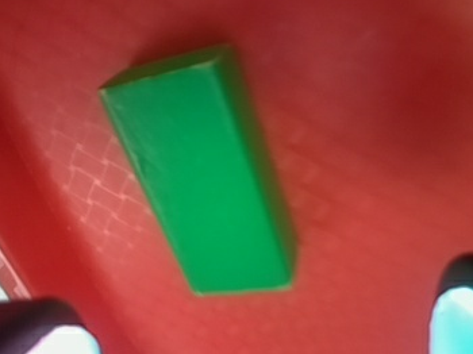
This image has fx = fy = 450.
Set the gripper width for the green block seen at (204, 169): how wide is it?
About 0.031 m across.

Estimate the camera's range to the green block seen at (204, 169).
Close to 0.101 m.

